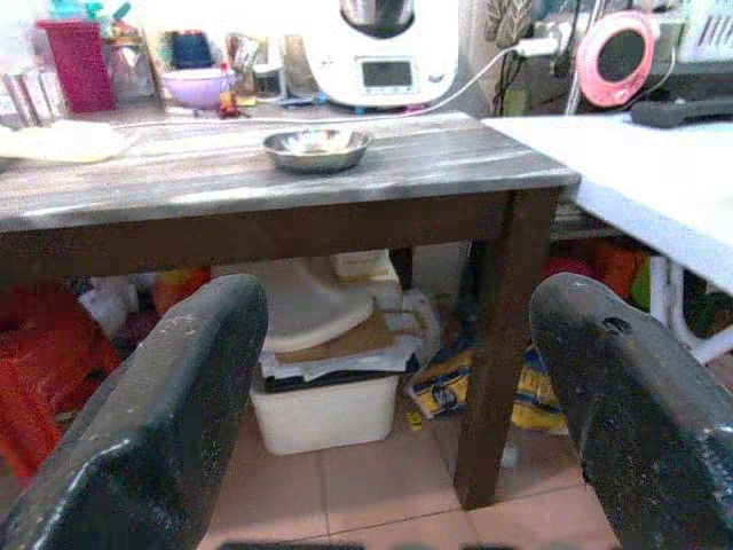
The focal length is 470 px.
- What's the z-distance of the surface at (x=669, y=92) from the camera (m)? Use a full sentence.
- The estimated depth of the surface at (x=669, y=92) from the camera is 0.871 meters.
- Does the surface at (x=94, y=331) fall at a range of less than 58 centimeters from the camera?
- no
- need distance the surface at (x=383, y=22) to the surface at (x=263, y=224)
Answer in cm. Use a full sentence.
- The actual distance between the surface at (x=383, y=22) and the surface at (x=263, y=224) is close to 53.3 centimeters.
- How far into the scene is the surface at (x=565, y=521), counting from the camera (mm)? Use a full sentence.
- Seen from the camera, the surface at (x=565, y=521) lies at a depth of 885 millimeters.
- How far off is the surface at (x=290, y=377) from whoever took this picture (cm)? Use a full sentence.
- Relative to the camera, the surface at (x=290, y=377) sits at a depth of 90.2 centimeters.
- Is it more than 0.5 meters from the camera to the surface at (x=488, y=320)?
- yes
